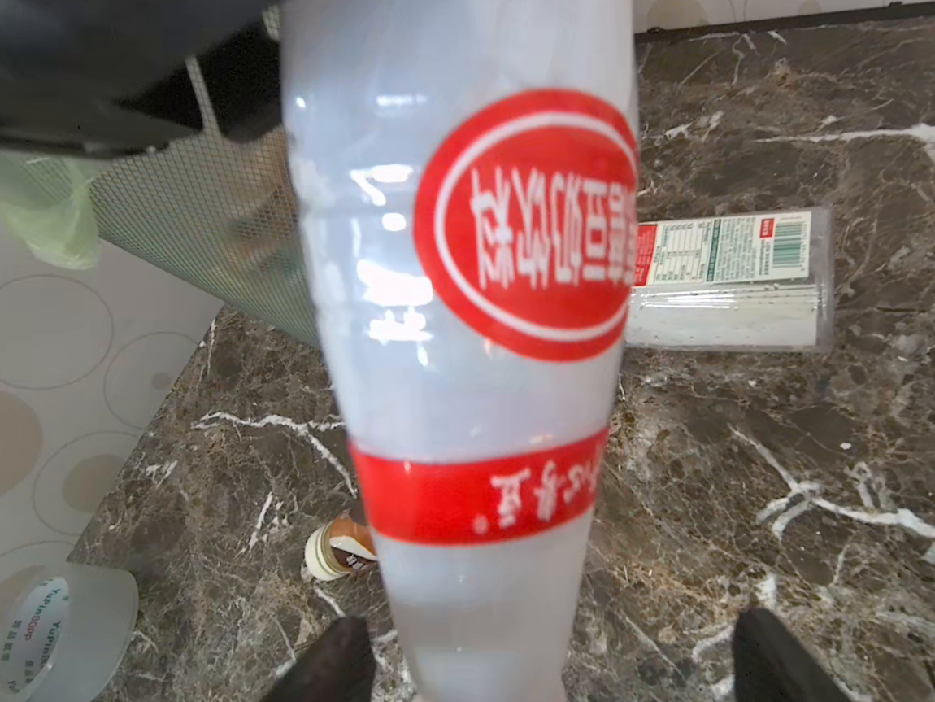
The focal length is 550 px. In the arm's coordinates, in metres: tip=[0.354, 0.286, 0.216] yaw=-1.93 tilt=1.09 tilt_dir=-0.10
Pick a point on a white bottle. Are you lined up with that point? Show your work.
White bottle: pixel (475, 371)
Going straight down, the gripper lands at: (552, 641)
Gap right in the image ≈ 0.009 m, ignoring height (the point only appears left of the landing spot because of the viewpoint)
Gap up in the image ≈ 0.026 m
Image right, in the arm's axes = (cos(yaw), sin(yaw)) = (cos(-1.93), sin(-1.93)) = (-0.352, -0.936)
Image up, in the arm's axes = (-sin(yaw), cos(yaw)) = (0.936, -0.352)
Move = gap right × image right + gap up × image up = 0.009 × (-0.352, -0.936) + 0.026 × (0.936, -0.352) = (0.021, -0.018) m
Goal = tip + move = (0.354, 0.286) + (0.021, -0.018) = (0.375, 0.268) m
Distance to move = √(0.021² + (-0.018)²) = 0.028 m
Lined up (within 0.02 m)? 0.028 ≥ 0.02, so no
